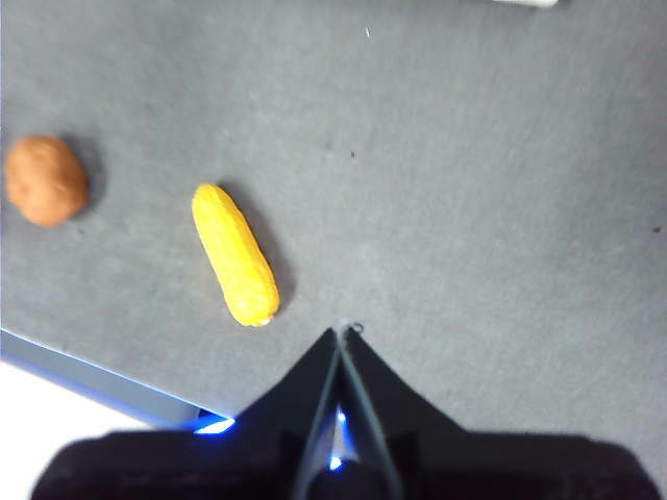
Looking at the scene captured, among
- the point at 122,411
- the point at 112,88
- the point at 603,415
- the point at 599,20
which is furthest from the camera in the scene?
the point at 112,88

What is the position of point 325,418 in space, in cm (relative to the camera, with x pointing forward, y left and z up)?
(10.0, 0.3, -3.6)

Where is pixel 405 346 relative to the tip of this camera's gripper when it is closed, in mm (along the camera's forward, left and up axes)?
(255, -53, -55)

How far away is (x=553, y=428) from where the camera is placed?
35.9cm

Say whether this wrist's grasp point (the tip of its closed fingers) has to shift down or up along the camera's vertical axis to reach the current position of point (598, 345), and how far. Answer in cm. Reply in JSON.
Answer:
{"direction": "down", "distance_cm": 4.8}

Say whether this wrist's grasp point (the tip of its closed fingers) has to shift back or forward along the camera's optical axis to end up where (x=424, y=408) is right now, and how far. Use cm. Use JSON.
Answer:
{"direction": "back", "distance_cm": 4.6}

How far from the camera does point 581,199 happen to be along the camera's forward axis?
37.3 centimetres

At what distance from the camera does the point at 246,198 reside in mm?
434

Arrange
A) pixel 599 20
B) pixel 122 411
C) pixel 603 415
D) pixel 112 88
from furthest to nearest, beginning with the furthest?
pixel 112 88 → pixel 122 411 → pixel 599 20 → pixel 603 415

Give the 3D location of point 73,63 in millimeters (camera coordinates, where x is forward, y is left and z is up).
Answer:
(492, 280, 194)

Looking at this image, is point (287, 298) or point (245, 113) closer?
point (287, 298)

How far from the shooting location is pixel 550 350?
14.39 inches

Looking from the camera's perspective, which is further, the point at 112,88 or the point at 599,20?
the point at 112,88

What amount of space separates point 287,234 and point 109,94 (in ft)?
0.791

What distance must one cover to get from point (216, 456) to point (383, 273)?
35.0 cm

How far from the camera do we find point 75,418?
0.446 m

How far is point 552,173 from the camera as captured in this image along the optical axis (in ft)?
1.247

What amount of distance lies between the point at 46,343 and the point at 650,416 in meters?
0.528

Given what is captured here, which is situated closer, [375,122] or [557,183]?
[557,183]

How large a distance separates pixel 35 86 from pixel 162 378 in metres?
0.338

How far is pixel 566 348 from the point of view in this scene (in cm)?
36.3

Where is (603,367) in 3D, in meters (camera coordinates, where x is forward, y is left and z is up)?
(0.357, -0.198, -0.090)

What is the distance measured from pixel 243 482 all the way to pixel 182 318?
40.5 centimetres

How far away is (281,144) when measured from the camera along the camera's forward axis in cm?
43.3

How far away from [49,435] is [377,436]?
0.486 metres

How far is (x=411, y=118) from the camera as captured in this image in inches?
16.16

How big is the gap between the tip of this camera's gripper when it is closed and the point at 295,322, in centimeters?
28.3
